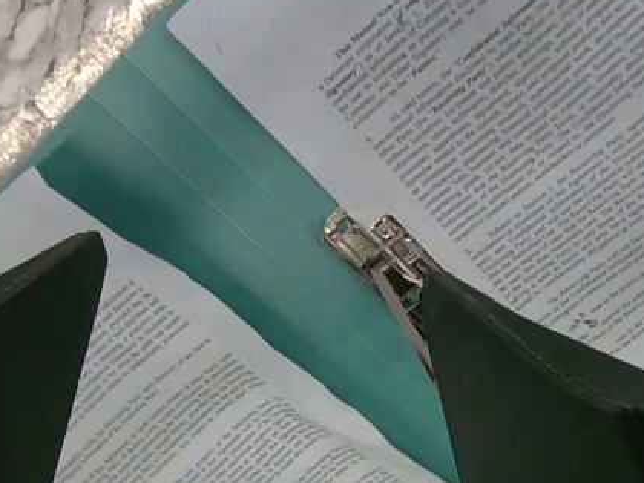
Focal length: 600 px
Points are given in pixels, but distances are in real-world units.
The distance of the spot at (x=322, y=92) from the spot at (x=405, y=405) is about 162 mm.
The spot at (x=26, y=292) has a depth from the camera of 116 mm.
In the depth comparison of the spot at (x=405, y=405) and the spot at (x=404, y=91), the closer one is the spot at (x=404, y=91).
